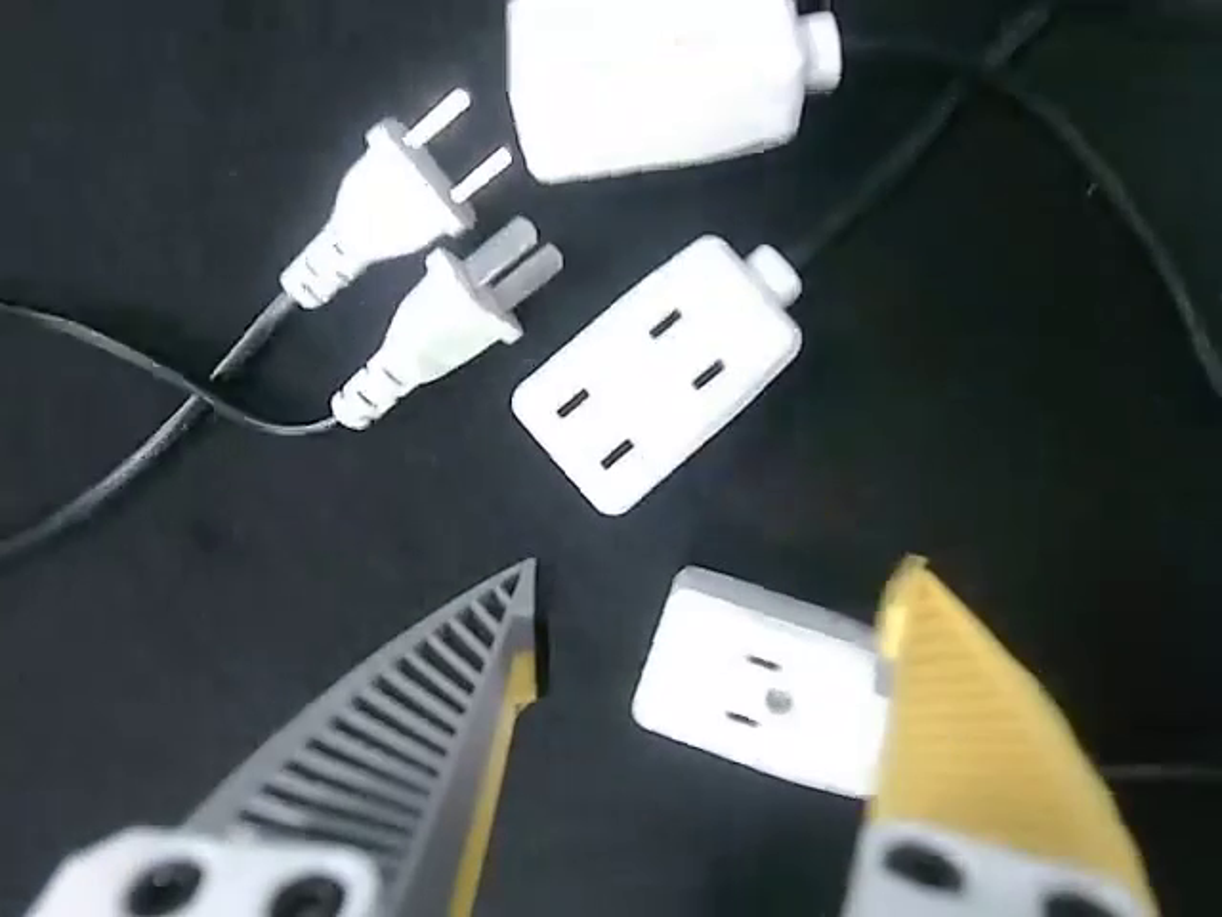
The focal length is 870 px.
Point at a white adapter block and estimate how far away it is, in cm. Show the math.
Position in the image: (697, 339)
Edge pixels: (558, 462), (785, 264)
Size in the image = sqrt((785 - 558)**2 + (462 - 264)**2) = 301 px
Actual size ~ 5.5 cm
Distance from the camera = focal length * actual size / size in the image = 870 * 5.5 / 301 = 15.9 cm
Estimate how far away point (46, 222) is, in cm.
18.4
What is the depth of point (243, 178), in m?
0.178
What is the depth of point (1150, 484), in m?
0.169
